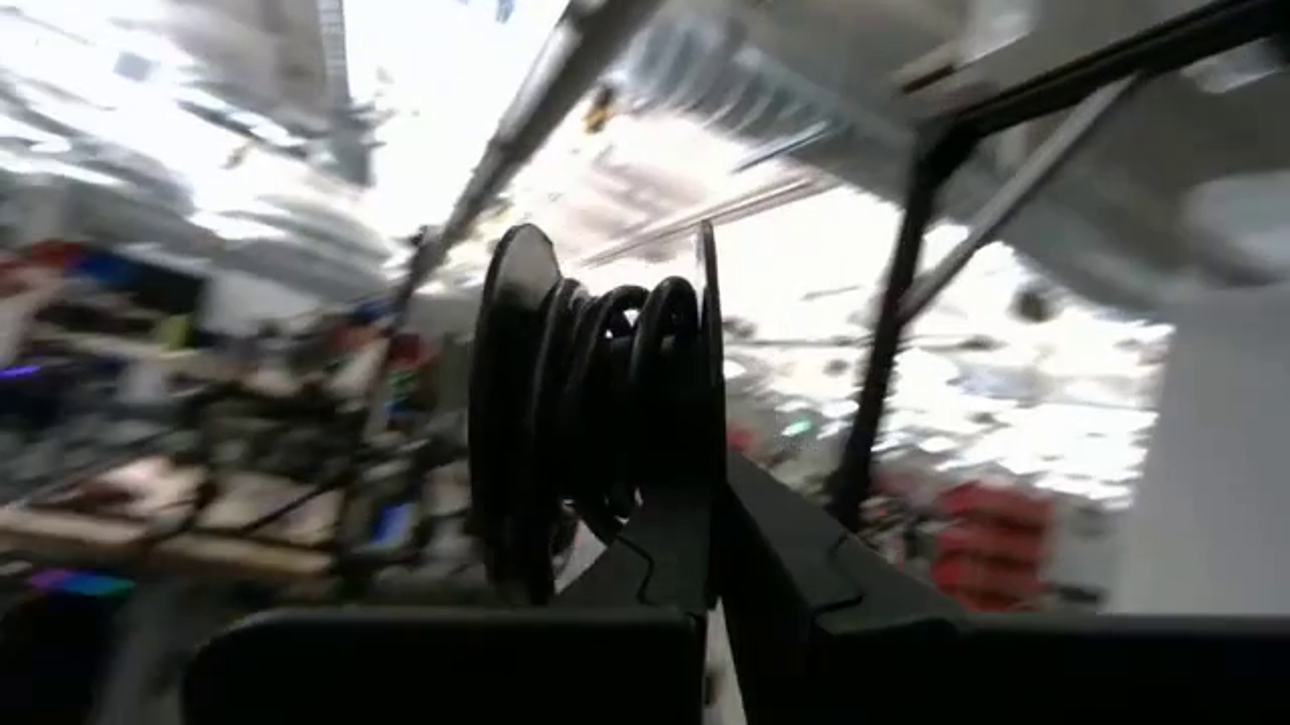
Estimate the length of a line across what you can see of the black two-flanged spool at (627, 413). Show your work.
True size: about 4.3 cm
Edge pixels: (470, 415), (722, 412)
Size in pixels = sqrt((722 - 470)^2 + (415 - 412)^2) = 252 px
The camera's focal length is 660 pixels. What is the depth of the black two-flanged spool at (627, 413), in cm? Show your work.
Distance = focal length * true size / size in pixels = 660 * 4.3 / 252 = 11.3 cm
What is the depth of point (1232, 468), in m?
2.894
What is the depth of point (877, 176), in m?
3.056
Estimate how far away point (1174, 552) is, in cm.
299.1
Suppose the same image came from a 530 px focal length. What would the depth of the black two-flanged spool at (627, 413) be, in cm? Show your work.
Distance = focal length * true size / size in pixels = 530 * 4.3 / 252 = 9.0 cm
